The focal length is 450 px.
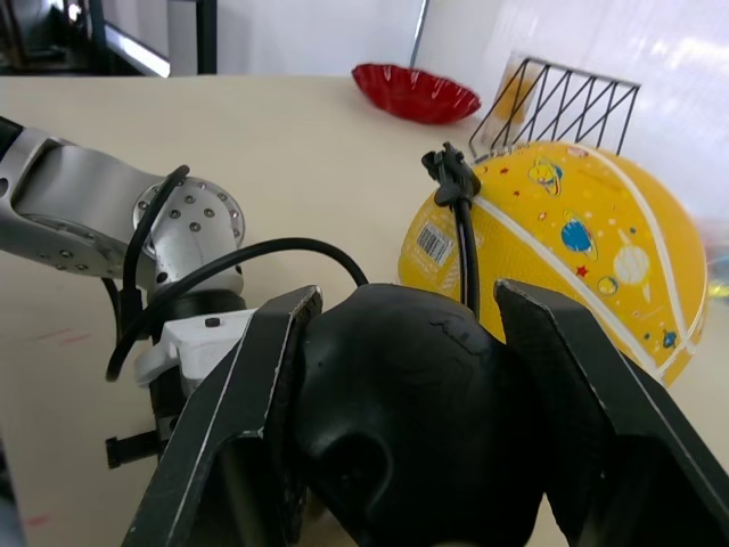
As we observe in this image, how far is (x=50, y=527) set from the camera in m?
0.21

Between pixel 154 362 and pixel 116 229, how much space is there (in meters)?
0.07

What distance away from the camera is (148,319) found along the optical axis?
0.663ft

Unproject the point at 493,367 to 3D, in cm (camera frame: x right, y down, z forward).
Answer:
(2.1, 1.6, 7.3)

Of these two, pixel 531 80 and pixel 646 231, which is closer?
pixel 646 231

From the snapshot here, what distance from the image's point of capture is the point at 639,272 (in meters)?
0.21

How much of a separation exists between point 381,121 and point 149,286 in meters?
0.62

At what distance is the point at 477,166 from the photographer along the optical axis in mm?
266

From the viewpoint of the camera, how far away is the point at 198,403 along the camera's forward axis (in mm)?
63

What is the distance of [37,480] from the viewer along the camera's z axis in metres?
0.23

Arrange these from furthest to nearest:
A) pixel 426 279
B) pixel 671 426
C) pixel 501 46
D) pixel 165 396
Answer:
pixel 501 46
pixel 426 279
pixel 165 396
pixel 671 426

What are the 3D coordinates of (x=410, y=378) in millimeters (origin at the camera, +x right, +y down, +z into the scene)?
(7, 16, 67)

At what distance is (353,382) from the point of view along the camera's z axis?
0.221 ft

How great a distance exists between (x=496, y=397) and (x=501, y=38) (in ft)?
3.56

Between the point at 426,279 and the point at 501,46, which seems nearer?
the point at 426,279

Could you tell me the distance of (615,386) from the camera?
6.1 centimetres

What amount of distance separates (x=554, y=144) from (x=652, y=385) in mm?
234

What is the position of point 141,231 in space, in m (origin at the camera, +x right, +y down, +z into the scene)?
(-0.115, -0.020, 0.227)

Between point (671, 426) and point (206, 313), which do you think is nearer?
point (671, 426)

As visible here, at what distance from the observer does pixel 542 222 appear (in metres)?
0.22

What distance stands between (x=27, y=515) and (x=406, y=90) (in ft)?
3.05

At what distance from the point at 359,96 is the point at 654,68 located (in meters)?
0.53

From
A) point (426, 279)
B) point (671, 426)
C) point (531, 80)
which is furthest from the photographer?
point (531, 80)
